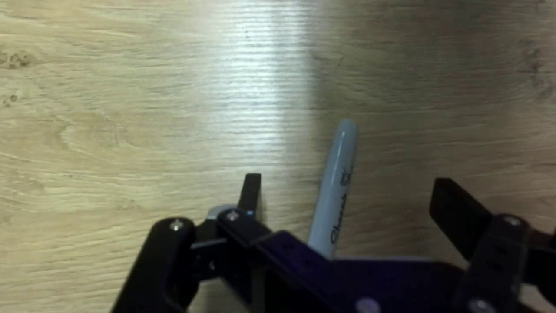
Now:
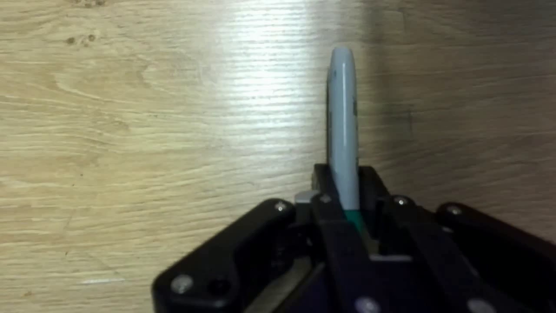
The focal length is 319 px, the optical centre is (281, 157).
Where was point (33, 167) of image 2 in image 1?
out of view
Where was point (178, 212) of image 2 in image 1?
[86, 272]
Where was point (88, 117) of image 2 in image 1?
[4, 176]
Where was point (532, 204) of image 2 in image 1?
hidden
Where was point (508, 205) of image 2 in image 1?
hidden
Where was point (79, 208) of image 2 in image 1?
out of view
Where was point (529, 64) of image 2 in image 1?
[435, 131]
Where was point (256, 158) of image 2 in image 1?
hidden
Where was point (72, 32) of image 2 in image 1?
out of view
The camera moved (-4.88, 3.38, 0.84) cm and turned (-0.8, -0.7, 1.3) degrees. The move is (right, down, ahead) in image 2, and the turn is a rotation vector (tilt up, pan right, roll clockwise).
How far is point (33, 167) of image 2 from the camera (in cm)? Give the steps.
Match in image 1: out of view, so can't triangulate
Estimated depth ≈ 16.8 cm
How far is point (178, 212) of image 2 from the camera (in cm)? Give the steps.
Match in image 1: (86, 272)
Lens distortion: small
Without the rotation = (86, 272) rotated by (0.8, 0.7, -1.3) degrees = (95, 270)
Parallax in x = 95 - 178 = -83 px
Pixels from centre = 95 - 281 = -186 px
Depth = (focal length * move right - pixels from centre * move ahead) / parallax = (319 * (-4.88) - (-186) * 0.84) / (-83) = (-1556.72 - (-156.24)) / (-83) = -1400.48 / (-83) = 16.9 cm
